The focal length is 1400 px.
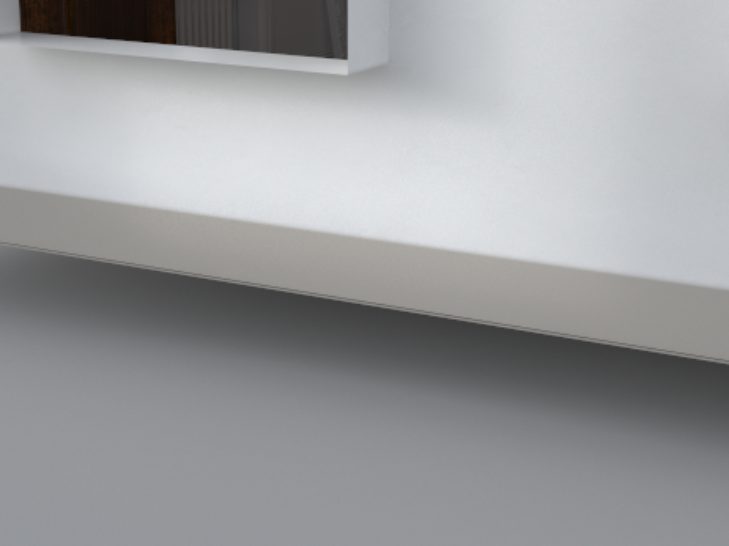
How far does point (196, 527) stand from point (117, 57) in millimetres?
1972

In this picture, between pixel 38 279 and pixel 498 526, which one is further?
pixel 38 279

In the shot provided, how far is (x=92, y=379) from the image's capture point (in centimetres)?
550

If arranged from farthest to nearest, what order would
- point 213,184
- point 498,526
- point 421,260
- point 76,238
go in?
point 76,238
point 213,184
point 421,260
point 498,526

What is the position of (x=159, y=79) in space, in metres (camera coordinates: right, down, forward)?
(-0.78, -0.74, 5.33)

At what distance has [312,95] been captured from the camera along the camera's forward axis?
503 centimetres

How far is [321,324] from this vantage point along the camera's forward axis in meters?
6.10

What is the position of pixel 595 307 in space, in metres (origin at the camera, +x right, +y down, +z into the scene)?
(0.79, 0.12, 4.73)

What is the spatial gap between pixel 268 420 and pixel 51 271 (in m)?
2.17

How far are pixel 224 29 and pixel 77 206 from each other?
11.3 ft

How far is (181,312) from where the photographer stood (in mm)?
6266

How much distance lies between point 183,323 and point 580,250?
6.87 feet

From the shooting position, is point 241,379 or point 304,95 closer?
point 304,95

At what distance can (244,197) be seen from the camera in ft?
17.3

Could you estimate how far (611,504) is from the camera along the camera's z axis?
4446mm

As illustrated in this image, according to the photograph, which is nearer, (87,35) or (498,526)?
(498,526)

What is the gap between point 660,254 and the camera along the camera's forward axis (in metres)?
4.57

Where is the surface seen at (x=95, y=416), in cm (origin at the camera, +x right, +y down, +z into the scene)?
(-97, 51, 516)

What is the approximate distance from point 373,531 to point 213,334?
1.89m

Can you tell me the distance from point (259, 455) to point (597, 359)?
158 centimetres

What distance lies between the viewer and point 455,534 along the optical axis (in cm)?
427

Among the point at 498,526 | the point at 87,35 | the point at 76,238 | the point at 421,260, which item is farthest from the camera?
the point at 87,35

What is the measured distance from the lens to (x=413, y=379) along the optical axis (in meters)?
5.47
